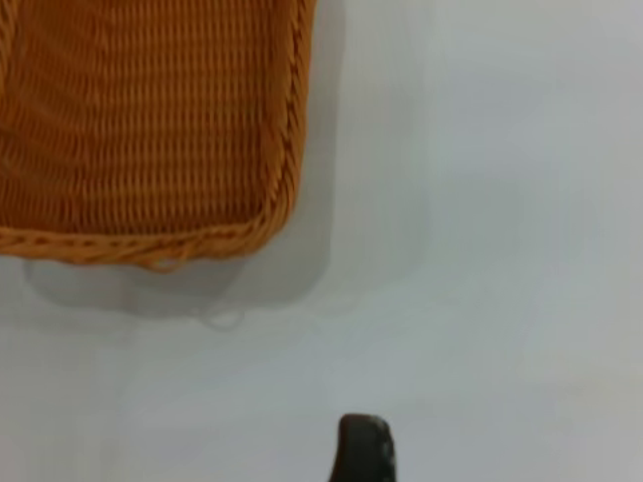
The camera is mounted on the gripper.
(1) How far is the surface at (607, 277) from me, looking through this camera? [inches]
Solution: 18.4 in.
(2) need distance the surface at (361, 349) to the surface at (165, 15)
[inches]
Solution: 11.0 in.
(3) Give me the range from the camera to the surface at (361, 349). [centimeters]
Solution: 46.7 cm.
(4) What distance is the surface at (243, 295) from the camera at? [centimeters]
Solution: 48.8 cm.
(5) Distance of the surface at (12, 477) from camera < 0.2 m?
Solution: No.
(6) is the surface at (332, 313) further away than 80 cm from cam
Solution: No.
